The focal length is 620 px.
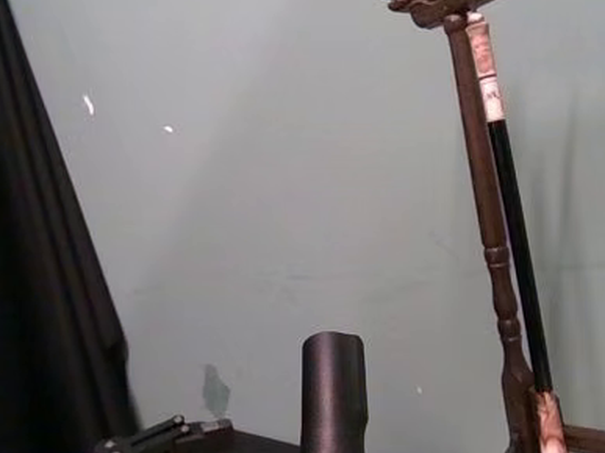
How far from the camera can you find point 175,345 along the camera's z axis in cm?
80.5

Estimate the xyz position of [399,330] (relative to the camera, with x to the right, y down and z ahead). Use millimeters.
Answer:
(83, 90, 523)

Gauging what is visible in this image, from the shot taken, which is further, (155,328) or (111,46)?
(155,328)

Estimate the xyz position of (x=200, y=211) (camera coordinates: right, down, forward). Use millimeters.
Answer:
(-114, -16, 701)

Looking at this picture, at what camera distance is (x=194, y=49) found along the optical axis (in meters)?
0.652

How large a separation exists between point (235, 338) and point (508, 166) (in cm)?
47.2

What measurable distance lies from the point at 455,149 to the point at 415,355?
177mm

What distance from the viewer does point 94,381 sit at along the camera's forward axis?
0.866 meters

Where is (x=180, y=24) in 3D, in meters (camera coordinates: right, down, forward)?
(-0.126, -0.209, 0.661)

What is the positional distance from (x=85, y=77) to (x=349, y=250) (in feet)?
1.577

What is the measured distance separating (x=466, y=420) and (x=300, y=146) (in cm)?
27.9

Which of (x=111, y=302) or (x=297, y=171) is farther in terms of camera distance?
(x=111, y=302)

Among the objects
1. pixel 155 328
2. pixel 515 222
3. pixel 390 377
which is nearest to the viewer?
pixel 515 222

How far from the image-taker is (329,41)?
52.4 centimetres

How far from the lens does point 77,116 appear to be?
0.866m

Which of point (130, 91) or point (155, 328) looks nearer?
point (130, 91)

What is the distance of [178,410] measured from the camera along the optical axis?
2.747 feet

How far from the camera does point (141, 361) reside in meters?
0.884

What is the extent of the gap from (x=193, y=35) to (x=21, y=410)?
0.569m

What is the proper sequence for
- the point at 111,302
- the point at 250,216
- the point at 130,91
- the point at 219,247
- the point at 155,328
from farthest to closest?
the point at 111,302 > the point at 155,328 > the point at 130,91 > the point at 219,247 > the point at 250,216

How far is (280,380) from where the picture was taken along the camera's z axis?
66.0 centimetres

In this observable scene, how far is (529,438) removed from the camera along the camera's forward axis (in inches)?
12.49

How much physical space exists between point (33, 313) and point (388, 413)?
0.561m
